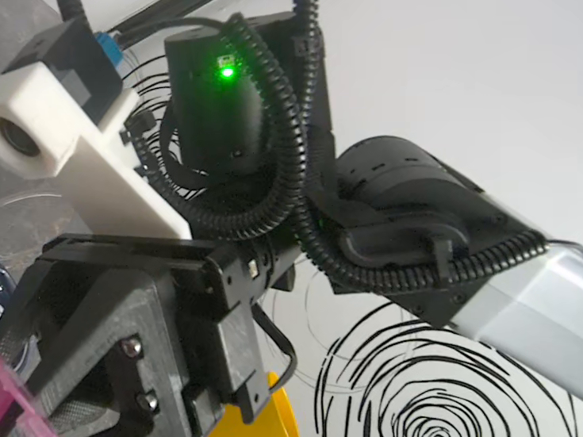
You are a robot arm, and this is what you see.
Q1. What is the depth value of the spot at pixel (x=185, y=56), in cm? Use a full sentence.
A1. From where the picture was taken, the spot at pixel (x=185, y=56) is about 22.7 centimeters away.

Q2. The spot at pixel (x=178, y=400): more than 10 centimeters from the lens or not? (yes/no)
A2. yes

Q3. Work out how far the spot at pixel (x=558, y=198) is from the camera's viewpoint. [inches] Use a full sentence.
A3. In this image, the depth of the spot at pixel (x=558, y=198) is roughly 31.7 inches.

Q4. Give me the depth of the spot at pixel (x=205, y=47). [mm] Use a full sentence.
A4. Measured from the camera, the spot at pixel (x=205, y=47) is 224 millimeters away.

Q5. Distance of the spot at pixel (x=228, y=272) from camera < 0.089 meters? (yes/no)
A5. no

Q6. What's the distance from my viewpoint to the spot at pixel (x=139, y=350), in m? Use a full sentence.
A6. From where the picture was taken, the spot at pixel (x=139, y=350) is about 0.175 meters away.

